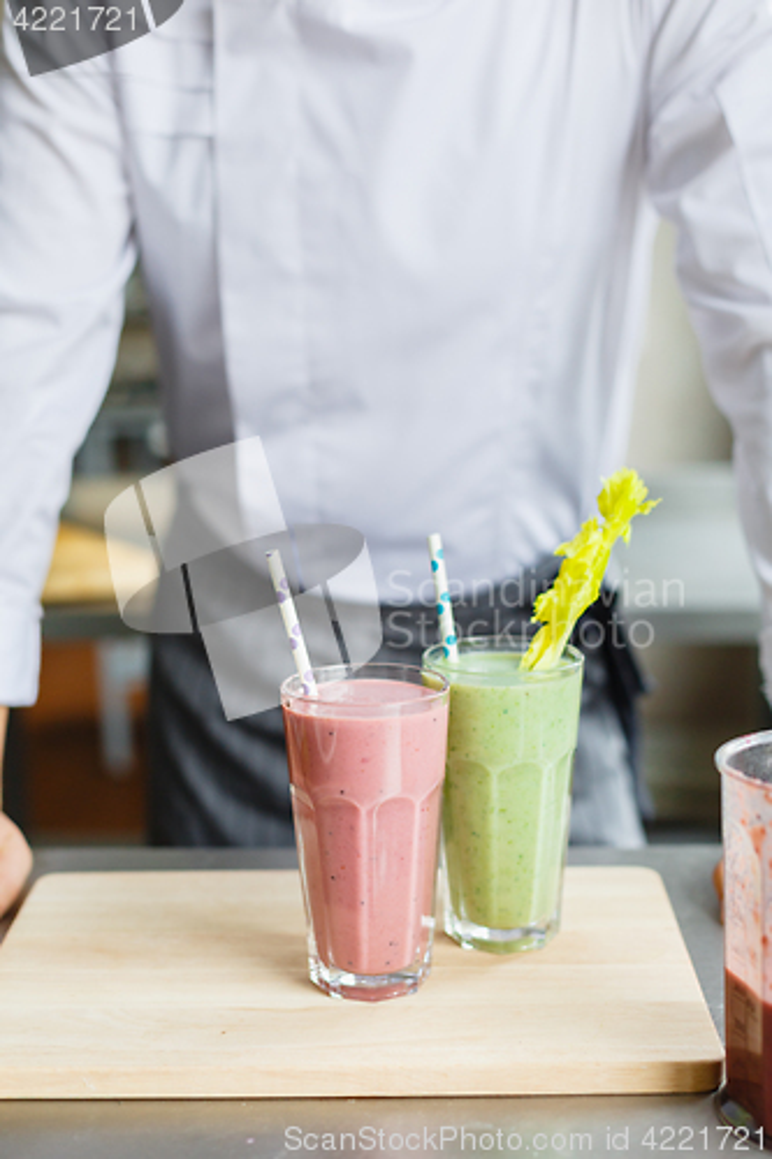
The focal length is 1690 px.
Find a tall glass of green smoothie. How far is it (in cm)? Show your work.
Position in the image: (506, 791)
Endpoints: (501, 951), (511, 638)
Apparent span = sqrt((511 - 501)**2 + (951 - 638)**2) = 313 px
Actual span ~ 16.2 cm
Depth = focal length * actual span / apparent span = 1690 * 16.2 / 313 = 87.5 cm
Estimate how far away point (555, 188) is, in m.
1.10
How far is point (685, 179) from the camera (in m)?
1.06
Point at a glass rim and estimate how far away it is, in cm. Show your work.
Position in the image: (358, 668)
Endpoints: (281, 682), (448, 682)
Apparent span = 448 - 281 = 167 px
Actual span ~ 8.6 cm
Depth = focal length * actual span / apparent span = 1690 * 8.6 / 167 = 87.0 cm
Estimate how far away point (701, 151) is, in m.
1.04
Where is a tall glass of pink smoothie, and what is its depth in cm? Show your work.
Position in the image: (367, 821)
Endpoints: (367, 666), (369, 1000)
Apparent span = sqrt((369 - 367)**2 + (1000 - 666)**2) = 334 px
Actual span ~ 16.4 cm
Depth = focal length * actual span / apparent span = 1690 * 16.4 / 334 = 83.0 cm
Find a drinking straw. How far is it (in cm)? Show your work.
Position in the image: (290, 622)
Endpoints: (272, 552), (311, 694)
Apparent span = sqrt((311 - 272)**2 + (694 - 552)**2) = 147 px
Actual span ~ 7.3 cm
Depth = focal length * actual span / apparent span = 1690 * 7.3 / 147 = 83.9 cm
